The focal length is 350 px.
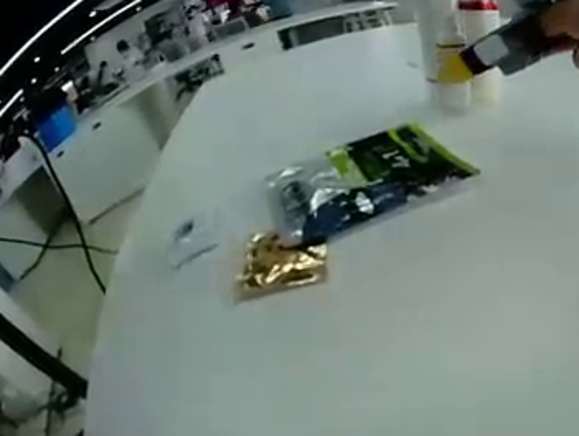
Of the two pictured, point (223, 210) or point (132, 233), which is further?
point (132, 233)

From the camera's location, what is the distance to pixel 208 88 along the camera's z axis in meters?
0.908

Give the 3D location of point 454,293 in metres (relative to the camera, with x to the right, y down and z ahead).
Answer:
(0.089, 0.039, 0.172)

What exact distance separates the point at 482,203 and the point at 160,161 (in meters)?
0.478

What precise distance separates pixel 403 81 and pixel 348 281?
1.221ft

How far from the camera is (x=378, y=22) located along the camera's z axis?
7.717ft

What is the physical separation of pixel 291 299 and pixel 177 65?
282.0 cm

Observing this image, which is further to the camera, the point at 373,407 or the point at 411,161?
the point at 411,161

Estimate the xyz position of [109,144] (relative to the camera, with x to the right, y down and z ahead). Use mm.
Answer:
(-1404, -633, 2413)

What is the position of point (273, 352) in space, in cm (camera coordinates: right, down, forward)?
(-1.1, 7.4, 18.6)

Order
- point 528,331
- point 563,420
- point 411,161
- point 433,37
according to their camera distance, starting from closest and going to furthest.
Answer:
point 563,420 → point 528,331 → point 411,161 → point 433,37

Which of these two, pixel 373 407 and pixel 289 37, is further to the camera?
pixel 289 37

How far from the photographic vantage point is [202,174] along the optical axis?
419 mm

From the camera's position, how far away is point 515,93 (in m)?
0.359

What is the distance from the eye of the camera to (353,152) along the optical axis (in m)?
0.319

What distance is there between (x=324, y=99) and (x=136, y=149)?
2408mm

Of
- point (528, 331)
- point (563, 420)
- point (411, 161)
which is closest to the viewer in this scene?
point (563, 420)

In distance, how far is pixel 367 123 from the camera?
1.225ft

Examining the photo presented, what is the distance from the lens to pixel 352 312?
18.7 centimetres

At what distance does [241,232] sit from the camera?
28.8 cm

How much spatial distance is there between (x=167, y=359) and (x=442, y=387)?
0.175 meters

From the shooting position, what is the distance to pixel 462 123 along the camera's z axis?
0.321 metres

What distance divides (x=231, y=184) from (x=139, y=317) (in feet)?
0.533
